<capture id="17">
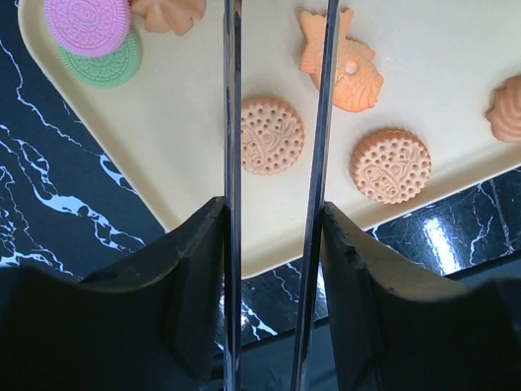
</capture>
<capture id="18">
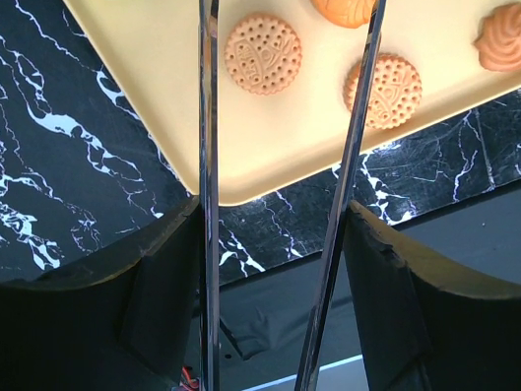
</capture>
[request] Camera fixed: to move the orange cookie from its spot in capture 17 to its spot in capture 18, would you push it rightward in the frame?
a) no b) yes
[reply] a
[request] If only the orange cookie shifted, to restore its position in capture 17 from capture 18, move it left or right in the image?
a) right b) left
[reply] a
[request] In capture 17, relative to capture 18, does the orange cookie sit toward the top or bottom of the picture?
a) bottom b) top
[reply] a
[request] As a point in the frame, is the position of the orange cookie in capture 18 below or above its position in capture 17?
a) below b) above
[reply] b
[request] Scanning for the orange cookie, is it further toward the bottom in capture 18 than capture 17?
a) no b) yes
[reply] a
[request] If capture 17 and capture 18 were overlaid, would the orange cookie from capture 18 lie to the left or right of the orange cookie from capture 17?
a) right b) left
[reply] b
